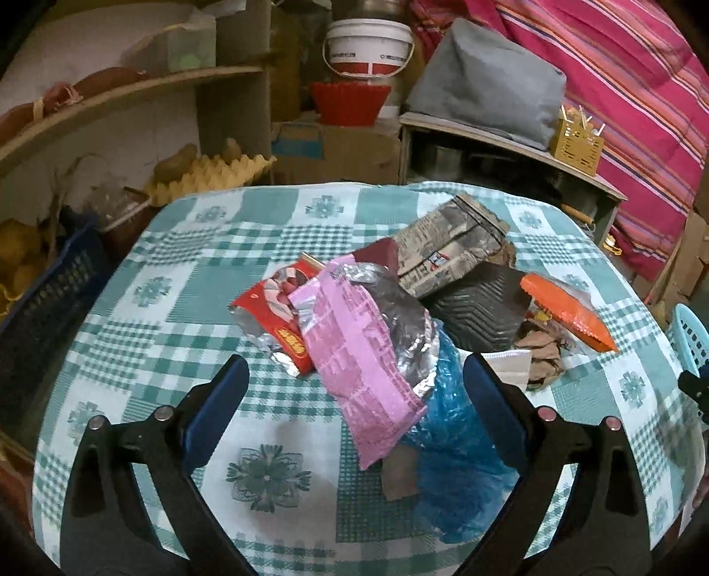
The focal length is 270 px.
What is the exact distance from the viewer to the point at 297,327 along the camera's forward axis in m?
0.178

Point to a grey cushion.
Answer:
(483, 80)

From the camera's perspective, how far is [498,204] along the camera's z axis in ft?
1.254

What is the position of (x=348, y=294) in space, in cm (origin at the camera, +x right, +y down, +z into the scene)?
(-0.3, 0.7, 15.5)

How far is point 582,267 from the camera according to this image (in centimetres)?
28.3

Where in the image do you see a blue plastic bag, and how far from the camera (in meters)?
(461, 452), 0.105 meters

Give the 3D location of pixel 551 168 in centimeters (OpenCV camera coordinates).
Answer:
(71.9, -41.5, 74.0)

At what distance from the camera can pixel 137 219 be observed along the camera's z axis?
0.355 m

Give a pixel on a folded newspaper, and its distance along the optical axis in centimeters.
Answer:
(448,244), 17.4 centimeters

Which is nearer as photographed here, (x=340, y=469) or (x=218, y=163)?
(x=340, y=469)

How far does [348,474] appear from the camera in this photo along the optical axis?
12.6 cm

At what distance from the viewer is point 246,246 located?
278 mm

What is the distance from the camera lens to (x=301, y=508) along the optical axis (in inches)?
4.22

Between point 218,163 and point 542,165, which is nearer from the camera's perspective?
point 218,163

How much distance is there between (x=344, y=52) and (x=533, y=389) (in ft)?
3.229

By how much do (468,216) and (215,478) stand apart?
0.238m

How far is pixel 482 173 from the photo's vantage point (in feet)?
2.907

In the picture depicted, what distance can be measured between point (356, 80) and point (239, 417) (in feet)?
3.047

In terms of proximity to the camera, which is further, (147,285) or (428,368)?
(147,285)

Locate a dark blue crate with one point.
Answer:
[49,301]

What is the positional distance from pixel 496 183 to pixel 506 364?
0.905m

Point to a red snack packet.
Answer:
(277, 310)

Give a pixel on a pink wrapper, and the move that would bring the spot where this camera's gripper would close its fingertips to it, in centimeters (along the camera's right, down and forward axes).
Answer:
[364,355], offset (0.5, 0.0, -0.2)
